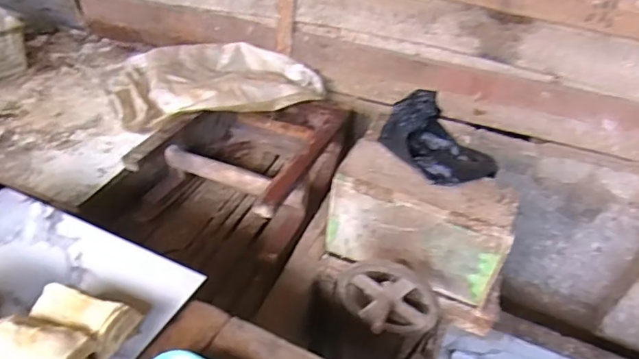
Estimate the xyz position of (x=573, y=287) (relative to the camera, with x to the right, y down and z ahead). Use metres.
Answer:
(0.952, 0.405, 1.922)

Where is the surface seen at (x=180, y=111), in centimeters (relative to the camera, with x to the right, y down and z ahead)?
(-42.2, -20.7, 156.0)

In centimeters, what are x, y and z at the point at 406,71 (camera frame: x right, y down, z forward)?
(29.6, -36.6, 173.9)

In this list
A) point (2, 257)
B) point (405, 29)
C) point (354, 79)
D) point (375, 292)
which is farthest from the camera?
point (354, 79)

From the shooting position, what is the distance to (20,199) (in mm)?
1018

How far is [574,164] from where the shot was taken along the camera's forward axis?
1664 millimetres

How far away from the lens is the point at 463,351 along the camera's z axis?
1.720 meters

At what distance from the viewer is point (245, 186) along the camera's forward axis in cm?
147.1

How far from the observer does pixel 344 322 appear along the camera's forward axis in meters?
1.225

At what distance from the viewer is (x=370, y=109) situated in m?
1.773

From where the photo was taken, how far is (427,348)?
45.39 inches

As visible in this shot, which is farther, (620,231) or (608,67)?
(620,231)

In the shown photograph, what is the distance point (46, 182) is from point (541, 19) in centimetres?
144.4

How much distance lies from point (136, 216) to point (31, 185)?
28.1 cm

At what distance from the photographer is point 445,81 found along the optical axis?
1.704m

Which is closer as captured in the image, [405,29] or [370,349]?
[370,349]

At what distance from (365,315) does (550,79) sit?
0.990 m

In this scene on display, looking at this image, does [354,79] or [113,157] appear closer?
[113,157]

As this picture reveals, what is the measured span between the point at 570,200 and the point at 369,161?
1.006 metres

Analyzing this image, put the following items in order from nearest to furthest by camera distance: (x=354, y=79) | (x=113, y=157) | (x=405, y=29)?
1. (x=113, y=157)
2. (x=405, y=29)
3. (x=354, y=79)

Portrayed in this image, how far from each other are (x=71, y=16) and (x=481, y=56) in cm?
165.8

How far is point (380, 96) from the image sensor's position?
1.819m

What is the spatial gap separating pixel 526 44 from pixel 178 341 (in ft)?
4.257
